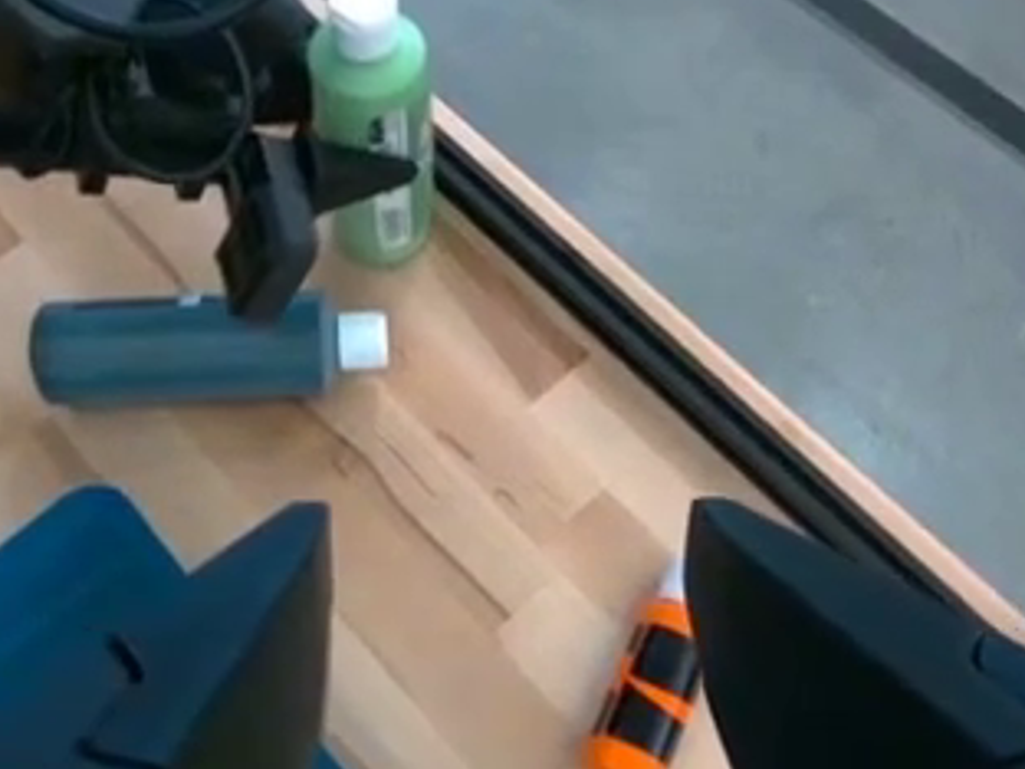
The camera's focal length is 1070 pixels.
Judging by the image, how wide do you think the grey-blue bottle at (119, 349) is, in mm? Best guess: 47 mm.
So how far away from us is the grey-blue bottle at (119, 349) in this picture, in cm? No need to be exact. 48 cm or so.
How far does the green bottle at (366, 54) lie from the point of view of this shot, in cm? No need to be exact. Roughly 43 cm from the viewpoint.
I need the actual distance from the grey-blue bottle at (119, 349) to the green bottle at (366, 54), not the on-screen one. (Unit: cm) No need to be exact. About 17 cm, straight-line.
